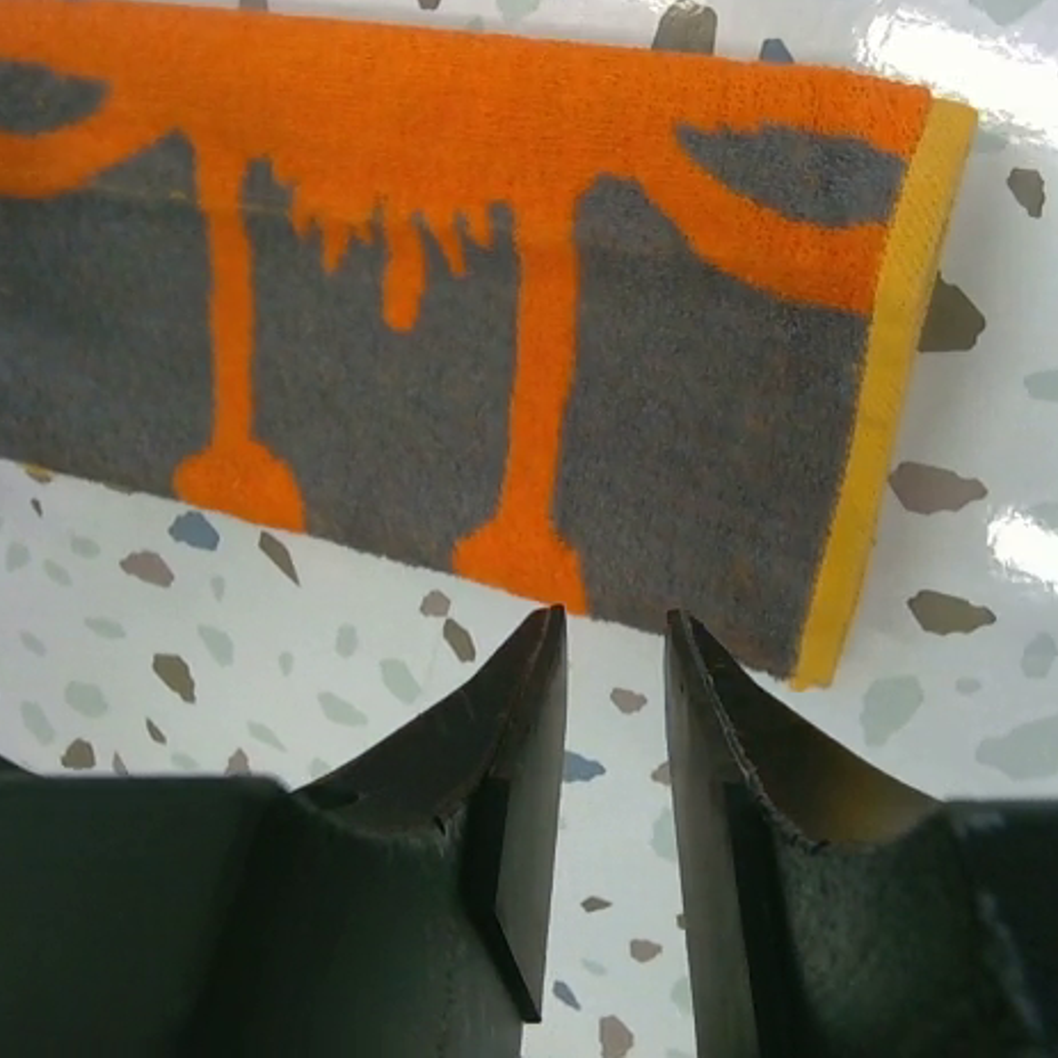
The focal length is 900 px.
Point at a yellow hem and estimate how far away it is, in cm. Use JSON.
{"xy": [915, 236], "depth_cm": 16.0}
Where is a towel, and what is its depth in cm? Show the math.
Position in the image: (544, 321)
Edge pixels: (315, 533), (438, 31)
Span in the image = √((438 − 315)² + (533 − 31)²) = 517 px
Physical span ≈ 12.6 cm
Distance from the camera = focal length × physical span / span in the image = 900 × 12.6 / 517 = 21.9 cm
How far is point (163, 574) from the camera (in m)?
0.28
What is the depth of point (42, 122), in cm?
21.7
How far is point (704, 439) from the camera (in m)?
0.20
